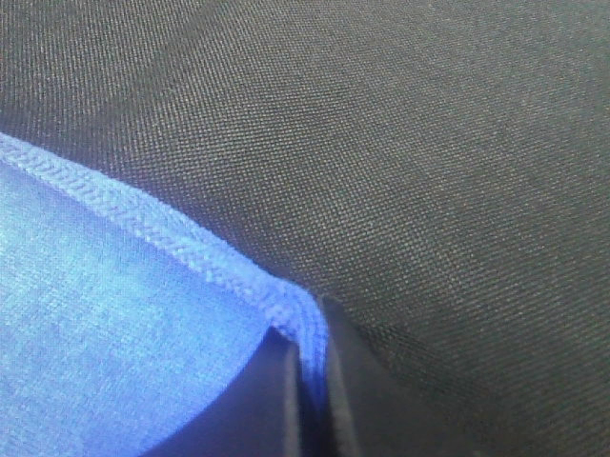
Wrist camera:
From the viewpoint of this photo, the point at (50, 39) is 16.9 cm away.
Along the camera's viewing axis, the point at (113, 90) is 16.0 cm out.
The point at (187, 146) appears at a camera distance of 15.3 cm.
